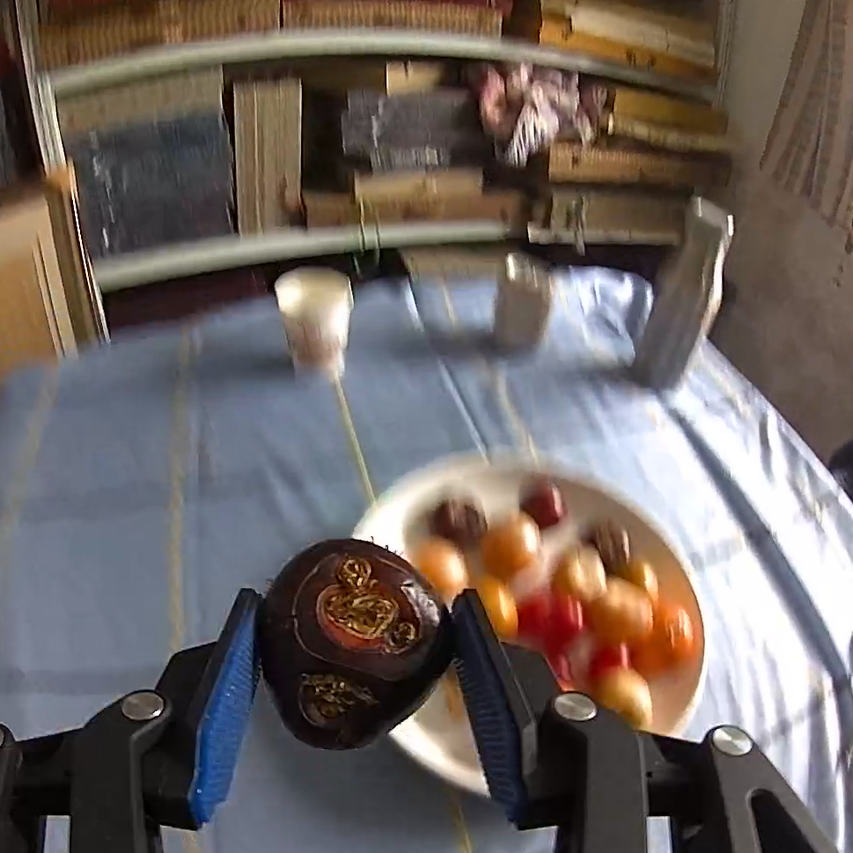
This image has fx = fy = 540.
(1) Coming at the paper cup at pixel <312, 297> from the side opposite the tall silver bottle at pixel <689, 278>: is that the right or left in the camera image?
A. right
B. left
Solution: B
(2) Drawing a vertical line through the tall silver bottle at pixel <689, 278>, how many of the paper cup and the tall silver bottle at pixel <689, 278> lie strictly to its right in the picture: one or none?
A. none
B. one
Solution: A
